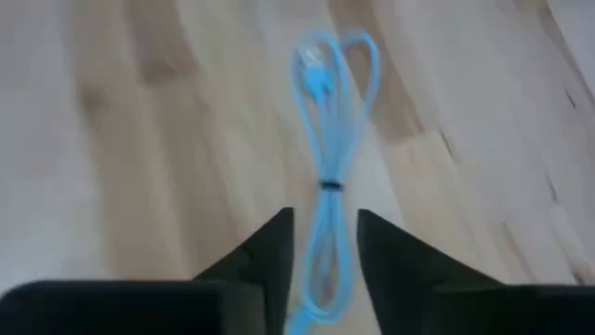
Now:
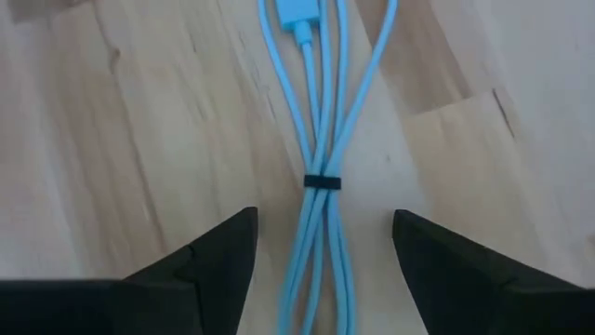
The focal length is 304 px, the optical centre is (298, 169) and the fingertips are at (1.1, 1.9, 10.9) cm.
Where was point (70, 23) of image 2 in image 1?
[177, 87]
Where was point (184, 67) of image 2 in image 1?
[245, 114]
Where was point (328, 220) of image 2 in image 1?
[334, 213]
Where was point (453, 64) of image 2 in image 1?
[413, 112]
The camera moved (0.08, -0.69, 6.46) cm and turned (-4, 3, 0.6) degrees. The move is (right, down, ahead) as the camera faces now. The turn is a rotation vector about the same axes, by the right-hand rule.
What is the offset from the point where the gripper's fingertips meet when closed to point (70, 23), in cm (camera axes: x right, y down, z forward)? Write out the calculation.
Same point in image 1: (177, 87)
Lens distortion: small
Corrected for the turn = (177, 87) rotated by (4, -3, -0.6) degrees = (154, 63)
Shift in x = 154 - 70 = 84 px
Pixels from centre = 154 - 298 = -144 px
Depth = (focal length × move right - pixels from centre × move ahead) / shift = (304 × 0.08 - (-144) × 6.46) / 84 = (24.32 - (-930.24)) / 84 = 954.56 / 84 = 11.4 cm
Right of the camera ≈ -8.7 cm
Down from the camera ≈ -5.5 cm
Offset = (right, down, depth) - fingertips = (-8.7, -5.5, 11.4) - (1.1, 1.9, 10.9) = (-9.8, -7.4, 0.5) cm
If I closed now, would that point be between the fingertips? no
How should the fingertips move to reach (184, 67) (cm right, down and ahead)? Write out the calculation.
Same point in image 1: (245, 114)
Lens distortion: small
Corrected for the turn = (245, 114) rotated by (4, -3, -0.6) degrees = (227, 92)
Shift in x = 227 - 184 = 43 px
Pixels from centre = 227 - 298 = -71 px
Depth = (focal length × move right - pixels from centre × move ahead) / shift = (304 × 0.08 - (-71) × 6.46) / 43 = (24.32 - (-458.66)) / 43 = 482.98 / 43 = 11.2 cm
Right of the camera = (x - centre x) × depth / focal length = (184 - 298) × 11.2 / 304 = -4.2 cm
Down from the camera = (y - centre y) × depth / focal length = (67 - 169) × 11.2 / 304 = -3.8 cm
Offset = (right, down, depth) - fingertips = (-4.2, -3.8, 11.2) - (1.1, 1.9, 10.9) = (-5.3, -5.7, 0.3) cm
If I closed now, would that point be between the fingertips? no
